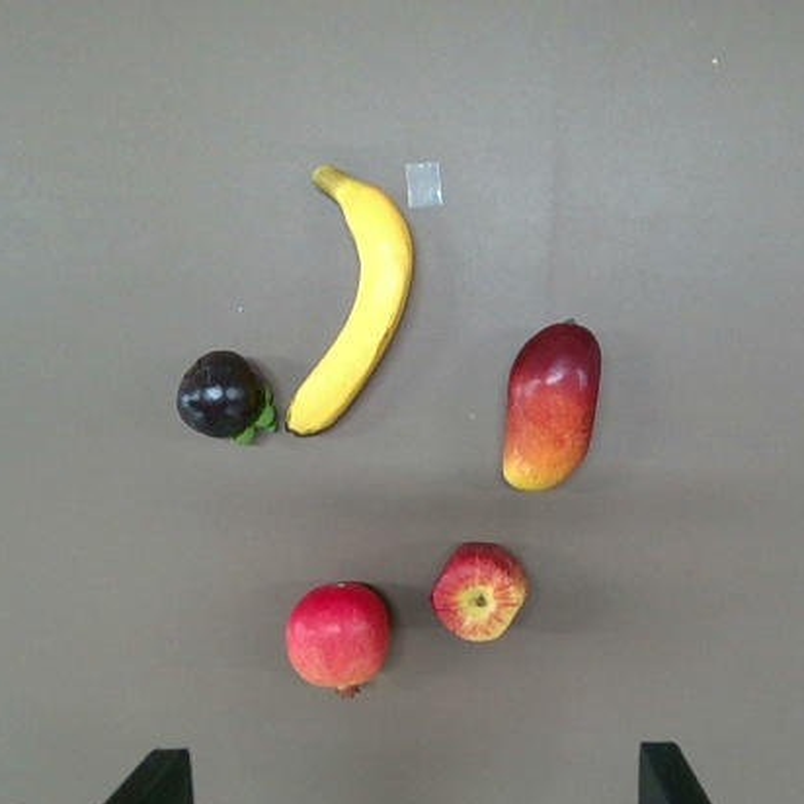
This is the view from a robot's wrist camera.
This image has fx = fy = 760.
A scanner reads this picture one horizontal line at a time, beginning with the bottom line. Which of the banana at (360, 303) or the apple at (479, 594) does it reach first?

the apple

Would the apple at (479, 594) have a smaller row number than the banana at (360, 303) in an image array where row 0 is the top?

no

